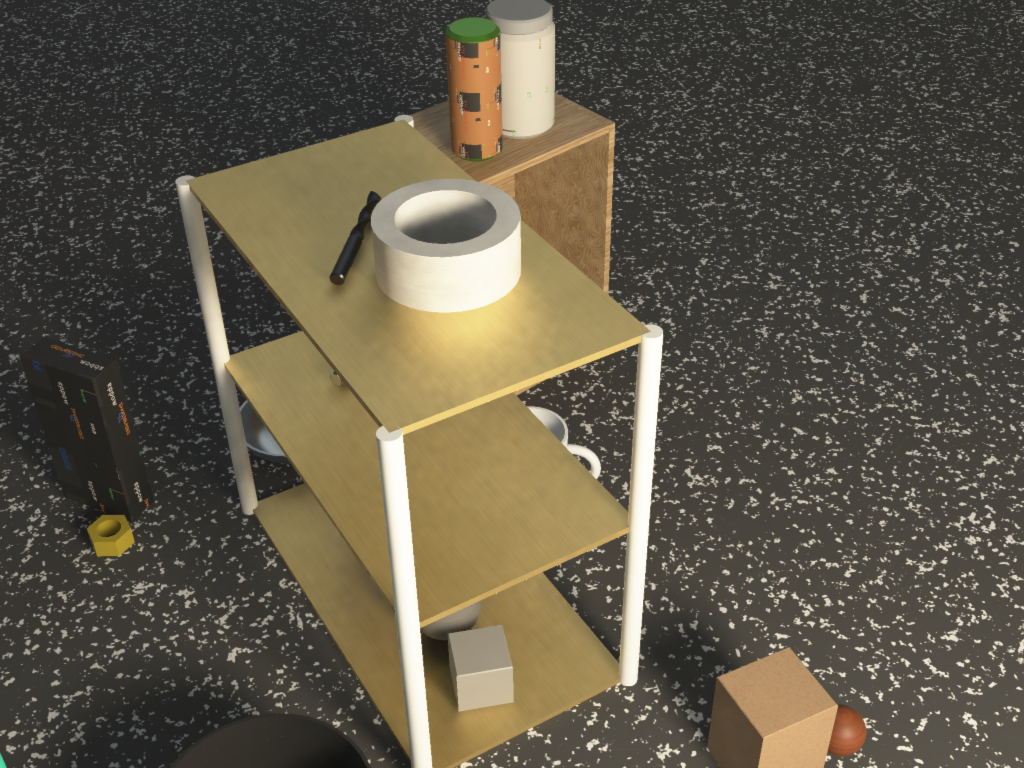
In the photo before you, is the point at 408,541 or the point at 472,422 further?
the point at 472,422

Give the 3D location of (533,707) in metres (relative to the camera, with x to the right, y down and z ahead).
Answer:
(0.019, 0.286, 1.130)

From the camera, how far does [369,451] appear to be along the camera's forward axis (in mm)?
1109

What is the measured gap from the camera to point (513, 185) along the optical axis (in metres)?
1.540

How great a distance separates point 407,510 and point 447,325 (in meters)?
0.141

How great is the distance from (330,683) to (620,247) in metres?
0.785

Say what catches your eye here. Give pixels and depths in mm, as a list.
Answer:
- jar (526, 65): 1281 mm

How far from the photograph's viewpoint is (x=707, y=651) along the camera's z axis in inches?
46.61

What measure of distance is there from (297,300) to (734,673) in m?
0.462

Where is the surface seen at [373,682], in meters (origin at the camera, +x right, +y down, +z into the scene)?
(-0.125, 0.269, 1.154)

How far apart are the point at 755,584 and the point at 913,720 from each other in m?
0.197

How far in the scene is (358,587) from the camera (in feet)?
4.079

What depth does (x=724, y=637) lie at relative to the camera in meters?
1.196

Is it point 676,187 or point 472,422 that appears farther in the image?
point 676,187

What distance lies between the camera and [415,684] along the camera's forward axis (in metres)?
0.983

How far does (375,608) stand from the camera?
1.222 metres

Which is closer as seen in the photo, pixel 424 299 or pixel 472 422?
pixel 424 299

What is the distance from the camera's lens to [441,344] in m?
0.907
